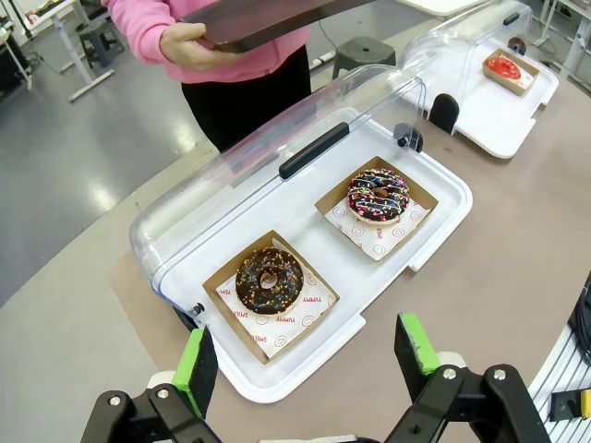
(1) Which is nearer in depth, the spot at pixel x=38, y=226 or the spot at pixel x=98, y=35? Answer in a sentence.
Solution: Pretty sure it's the spot at pixel x=38, y=226.
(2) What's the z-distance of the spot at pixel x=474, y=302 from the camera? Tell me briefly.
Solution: 0.43 metres, roughly.
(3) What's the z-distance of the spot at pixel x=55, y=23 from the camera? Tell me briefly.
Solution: 1.88 metres, roughly.
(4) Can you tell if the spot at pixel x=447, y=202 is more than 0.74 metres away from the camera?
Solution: no
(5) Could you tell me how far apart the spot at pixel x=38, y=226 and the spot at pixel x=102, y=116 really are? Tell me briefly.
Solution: Roughly 1.00 metres.
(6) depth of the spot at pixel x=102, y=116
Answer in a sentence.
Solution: It's 2.21 metres away.
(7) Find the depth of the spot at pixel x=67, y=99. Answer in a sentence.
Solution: The camera is 2.46 metres from the spot at pixel x=67, y=99.
